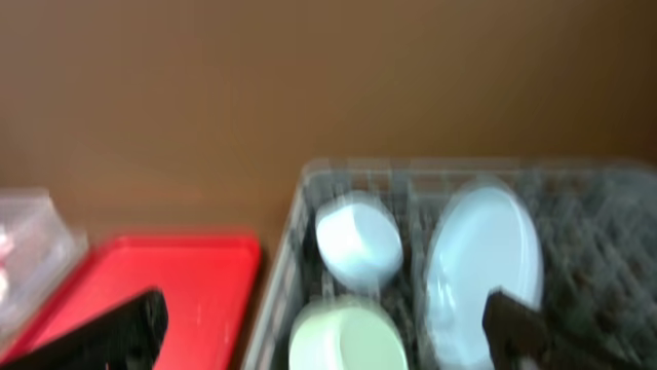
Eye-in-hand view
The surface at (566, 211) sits 19.5 inches from the camera.
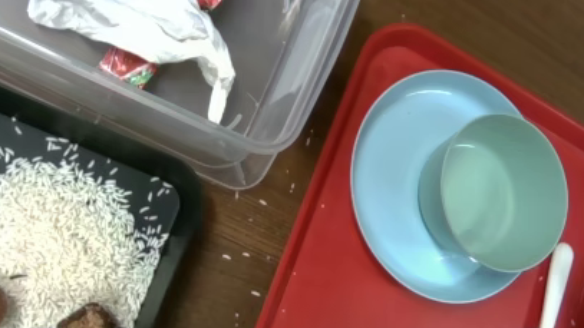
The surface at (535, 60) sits 17.4 inches from the camera.
